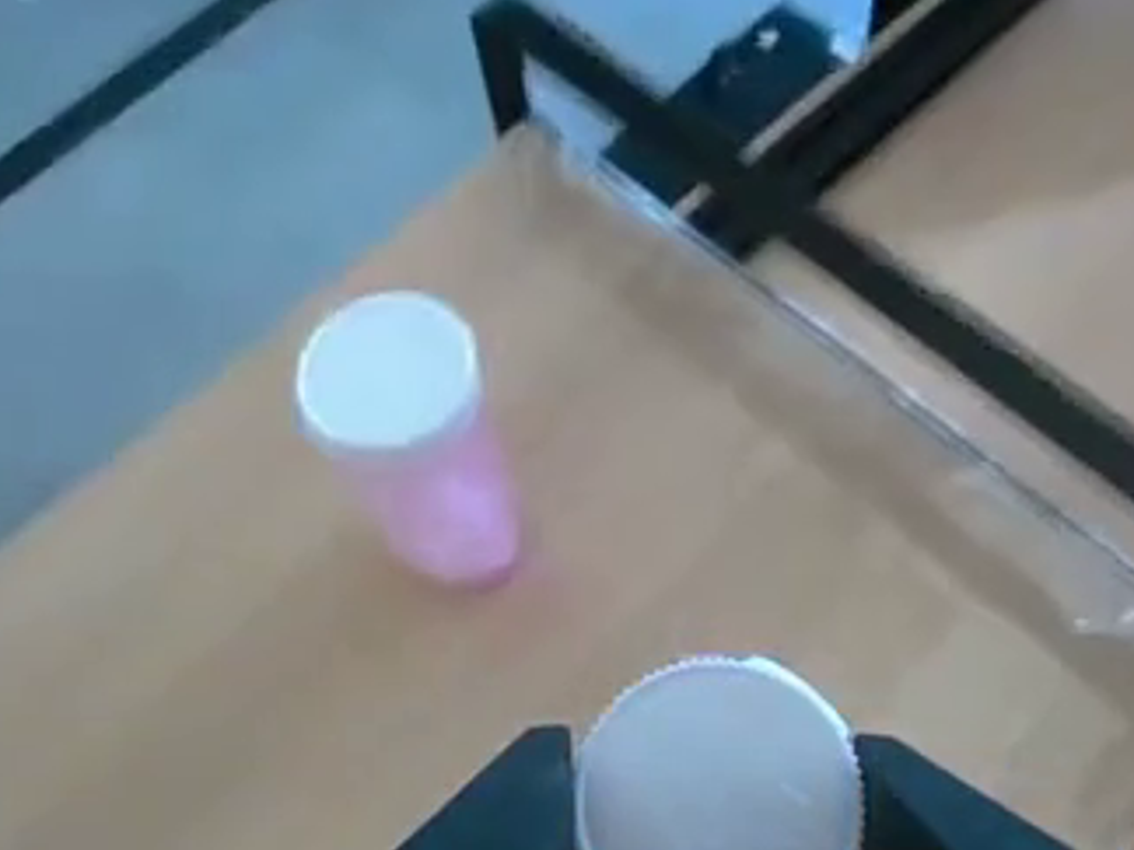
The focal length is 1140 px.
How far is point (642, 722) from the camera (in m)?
0.104
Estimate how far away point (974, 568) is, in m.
0.214
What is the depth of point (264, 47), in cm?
169.3
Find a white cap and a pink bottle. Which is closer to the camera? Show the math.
White cap: pixel (719, 774), depth: about 10.2 cm
Pink bottle: pixel (390, 411), depth: about 16.4 cm
Comparison: 10.2 < 16.4
Closer: white cap
